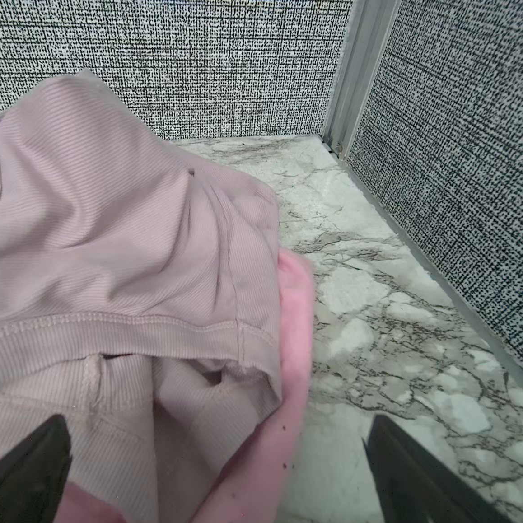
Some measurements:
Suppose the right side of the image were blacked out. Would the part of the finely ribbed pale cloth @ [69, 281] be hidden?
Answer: No.
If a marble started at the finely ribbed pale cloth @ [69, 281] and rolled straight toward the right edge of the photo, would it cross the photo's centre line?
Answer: Yes.
